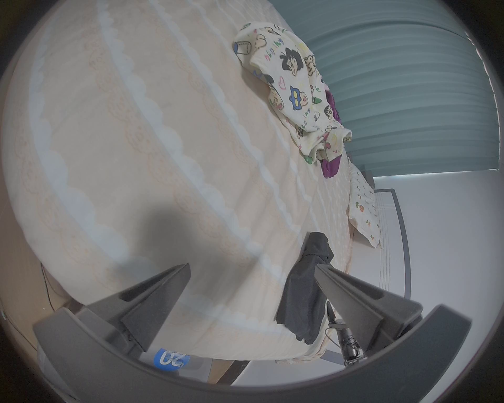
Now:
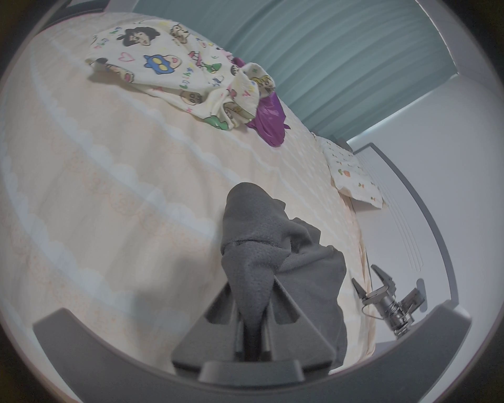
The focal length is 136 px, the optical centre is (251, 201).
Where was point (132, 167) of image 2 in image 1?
[278, 188]
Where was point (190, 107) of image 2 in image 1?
[300, 143]
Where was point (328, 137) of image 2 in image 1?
[359, 166]
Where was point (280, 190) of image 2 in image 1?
[321, 214]
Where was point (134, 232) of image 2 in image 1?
[276, 227]
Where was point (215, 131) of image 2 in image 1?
[305, 164]
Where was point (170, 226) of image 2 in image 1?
[286, 226]
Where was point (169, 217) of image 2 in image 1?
[287, 221]
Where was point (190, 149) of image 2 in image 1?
[297, 180]
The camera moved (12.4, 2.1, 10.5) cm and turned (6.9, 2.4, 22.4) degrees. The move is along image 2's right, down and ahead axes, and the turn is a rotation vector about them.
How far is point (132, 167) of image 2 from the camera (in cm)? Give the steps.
Same point in image 1: (278, 188)
Lens distortion: too large to triangulate
Depth ≈ 8.9 cm
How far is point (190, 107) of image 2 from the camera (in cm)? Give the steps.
Same point in image 1: (300, 143)
Lens distortion: too large to triangulate
Depth ≈ 15.4 cm
